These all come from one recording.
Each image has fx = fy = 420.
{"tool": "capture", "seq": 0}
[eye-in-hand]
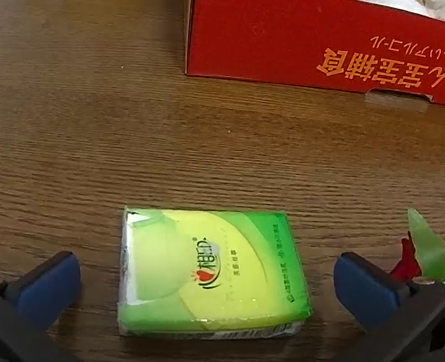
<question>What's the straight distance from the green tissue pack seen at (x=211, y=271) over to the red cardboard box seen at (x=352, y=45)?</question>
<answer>Measured point to point, the green tissue pack seen at (x=211, y=271) and the red cardboard box seen at (x=352, y=45) are 186 millimeters apart.</answer>
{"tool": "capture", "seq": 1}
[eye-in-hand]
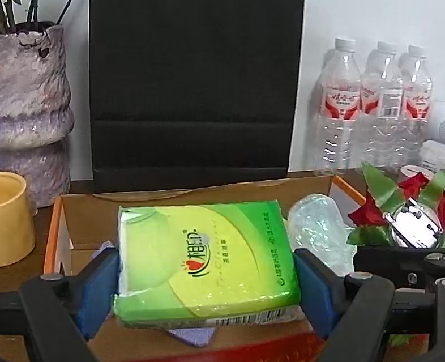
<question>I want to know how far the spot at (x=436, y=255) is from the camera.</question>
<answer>Seen from the camera, the spot at (x=436, y=255) lies at a depth of 164 millimeters.</answer>
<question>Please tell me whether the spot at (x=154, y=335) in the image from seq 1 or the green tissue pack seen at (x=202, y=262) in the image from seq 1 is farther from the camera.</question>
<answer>Comparing the spot at (x=154, y=335) in the image from seq 1 with the green tissue pack seen at (x=202, y=262) in the image from seq 1, the object at greater depth is the spot at (x=154, y=335) in the image from seq 1.</answer>
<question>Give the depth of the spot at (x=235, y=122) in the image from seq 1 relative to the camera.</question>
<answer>Measured from the camera, the spot at (x=235, y=122) in the image from seq 1 is 518 millimeters away.</answer>
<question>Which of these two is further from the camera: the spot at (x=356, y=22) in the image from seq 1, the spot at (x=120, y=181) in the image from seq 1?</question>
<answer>For the spot at (x=356, y=22) in the image from seq 1 versus the spot at (x=120, y=181) in the image from seq 1, the deeper object is the spot at (x=356, y=22) in the image from seq 1.</answer>
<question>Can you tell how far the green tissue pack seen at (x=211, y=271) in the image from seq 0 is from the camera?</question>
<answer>As far as I can tell, the green tissue pack seen at (x=211, y=271) in the image from seq 0 is 146 millimeters from the camera.</answer>
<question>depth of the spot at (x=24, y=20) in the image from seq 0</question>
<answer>The spot at (x=24, y=20) in the image from seq 0 lies at roughly 302 millimeters from the camera.</answer>
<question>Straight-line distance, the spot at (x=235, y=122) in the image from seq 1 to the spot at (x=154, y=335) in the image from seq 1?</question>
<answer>In the real scene, the spot at (x=235, y=122) in the image from seq 1 and the spot at (x=154, y=335) in the image from seq 1 are separated by 276 millimeters, point to point.</answer>
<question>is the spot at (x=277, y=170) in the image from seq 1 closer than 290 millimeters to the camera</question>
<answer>no</answer>
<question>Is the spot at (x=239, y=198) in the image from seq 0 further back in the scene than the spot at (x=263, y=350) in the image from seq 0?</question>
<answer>yes</answer>
